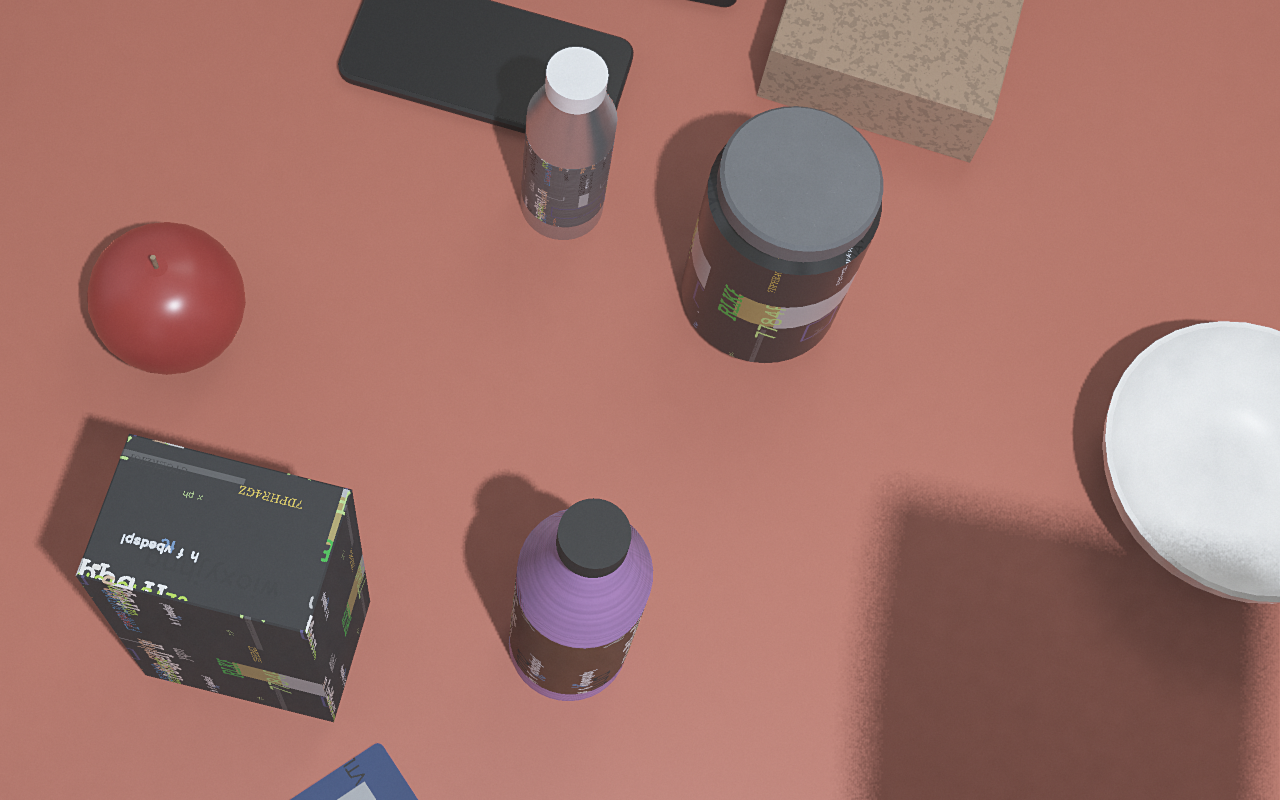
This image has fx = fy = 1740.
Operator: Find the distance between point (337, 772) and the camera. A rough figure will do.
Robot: 829 millimeters
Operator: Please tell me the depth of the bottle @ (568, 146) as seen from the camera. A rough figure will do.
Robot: 862 millimeters
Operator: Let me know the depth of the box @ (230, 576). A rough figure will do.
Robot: 688 millimeters
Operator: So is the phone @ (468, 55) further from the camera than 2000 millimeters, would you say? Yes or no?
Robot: No
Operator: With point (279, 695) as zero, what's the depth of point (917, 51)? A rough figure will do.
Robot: 154 millimeters
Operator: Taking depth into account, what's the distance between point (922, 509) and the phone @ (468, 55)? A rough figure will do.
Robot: 358 millimeters
